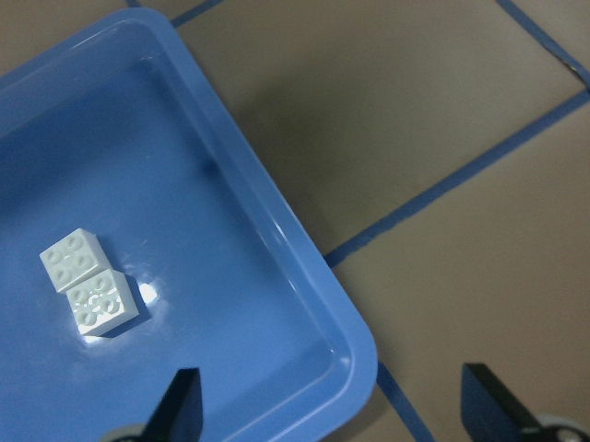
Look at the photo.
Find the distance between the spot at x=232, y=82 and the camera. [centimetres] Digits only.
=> 33.3
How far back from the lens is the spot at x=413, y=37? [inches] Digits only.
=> 12.9
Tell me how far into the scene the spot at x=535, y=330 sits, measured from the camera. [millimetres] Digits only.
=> 259
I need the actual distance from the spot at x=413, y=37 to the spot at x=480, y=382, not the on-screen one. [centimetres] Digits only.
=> 27.6
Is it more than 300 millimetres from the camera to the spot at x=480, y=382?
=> no
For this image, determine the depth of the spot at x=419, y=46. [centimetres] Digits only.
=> 32.4
